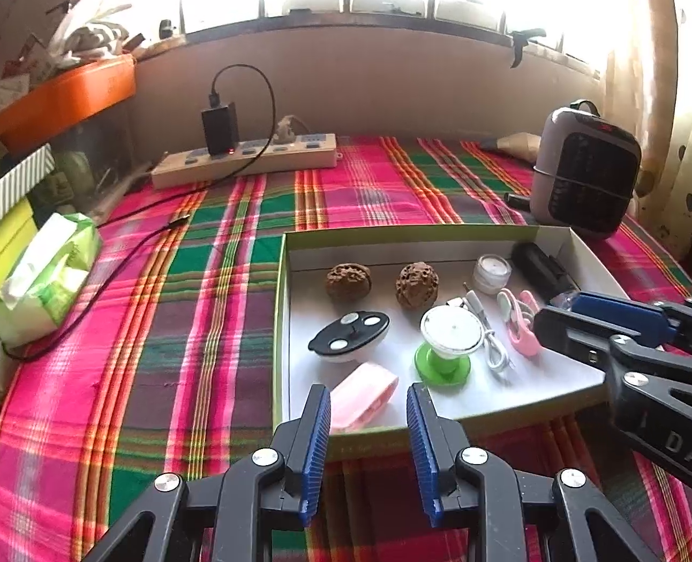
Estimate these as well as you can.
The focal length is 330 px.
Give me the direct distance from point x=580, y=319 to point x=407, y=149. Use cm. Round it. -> 42 cm.
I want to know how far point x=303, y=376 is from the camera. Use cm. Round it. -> 18 cm.
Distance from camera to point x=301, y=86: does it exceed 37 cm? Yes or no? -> Yes.
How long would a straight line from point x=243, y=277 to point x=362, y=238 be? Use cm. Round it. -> 9 cm.
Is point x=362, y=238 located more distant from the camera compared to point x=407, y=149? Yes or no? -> No.
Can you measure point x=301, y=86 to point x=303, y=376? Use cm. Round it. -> 48 cm.
